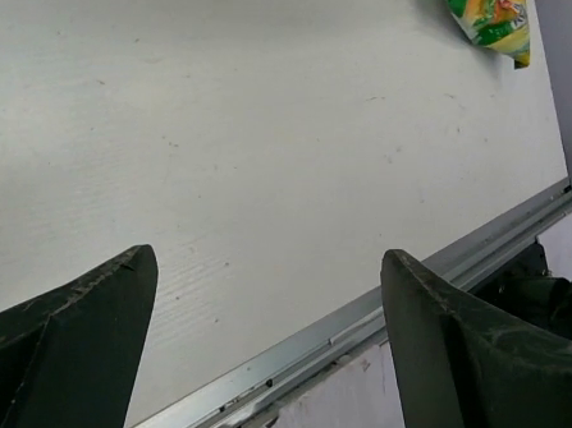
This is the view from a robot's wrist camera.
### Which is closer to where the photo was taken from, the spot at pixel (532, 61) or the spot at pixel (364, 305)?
The spot at pixel (364, 305) is the nearer one.

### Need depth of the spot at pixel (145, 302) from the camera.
The depth is 14 centimetres.

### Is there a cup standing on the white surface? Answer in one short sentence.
No, there is no cup on the white surface.

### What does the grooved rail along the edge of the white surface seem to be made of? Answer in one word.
Metal

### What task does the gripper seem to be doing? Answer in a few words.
Possibly picking up or placing a packet

